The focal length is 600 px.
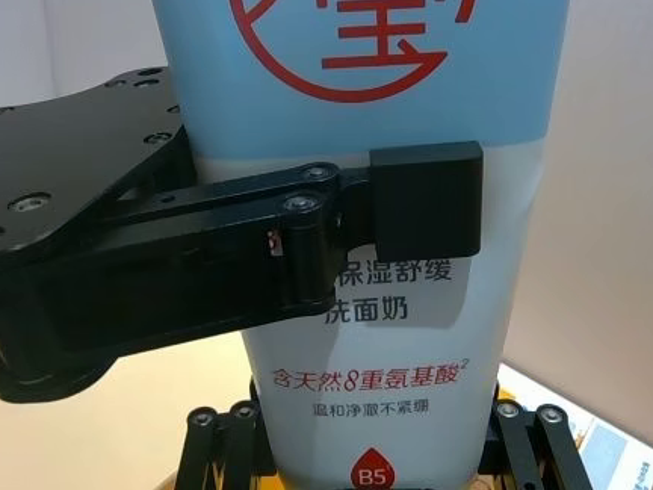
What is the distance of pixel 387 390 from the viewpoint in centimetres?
11.5

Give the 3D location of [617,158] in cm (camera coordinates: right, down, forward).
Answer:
(18.2, -5.4, 36.6)

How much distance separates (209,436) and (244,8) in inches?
4.06

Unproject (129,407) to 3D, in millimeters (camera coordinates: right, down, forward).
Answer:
(-134, 111, 404)

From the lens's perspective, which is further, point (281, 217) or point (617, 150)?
point (617, 150)

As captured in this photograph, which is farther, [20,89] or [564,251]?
[20,89]

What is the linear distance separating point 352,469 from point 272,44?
89 millimetres

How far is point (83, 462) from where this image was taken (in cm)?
37.0

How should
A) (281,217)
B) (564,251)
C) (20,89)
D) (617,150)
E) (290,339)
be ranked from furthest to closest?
1. (20,89)
2. (564,251)
3. (617,150)
4. (290,339)
5. (281,217)

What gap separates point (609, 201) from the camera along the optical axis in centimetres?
37.9

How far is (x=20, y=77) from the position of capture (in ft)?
2.227

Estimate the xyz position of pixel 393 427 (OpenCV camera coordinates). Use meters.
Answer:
(0.014, 0.037, 0.119)

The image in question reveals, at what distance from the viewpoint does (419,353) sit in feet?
0.363

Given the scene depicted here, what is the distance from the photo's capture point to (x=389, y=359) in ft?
0.364

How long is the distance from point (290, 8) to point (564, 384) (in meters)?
0.443

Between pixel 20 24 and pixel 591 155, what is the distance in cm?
60.5

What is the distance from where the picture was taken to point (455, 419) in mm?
122

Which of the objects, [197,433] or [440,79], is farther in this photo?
[197,433]

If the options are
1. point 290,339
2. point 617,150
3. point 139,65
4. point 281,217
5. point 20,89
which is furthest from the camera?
point 20,89

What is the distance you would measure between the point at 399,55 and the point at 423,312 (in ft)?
0.151

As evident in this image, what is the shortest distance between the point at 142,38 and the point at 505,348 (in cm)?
45.4

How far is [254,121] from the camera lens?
0.286 feet

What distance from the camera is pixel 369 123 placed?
0.282 ft
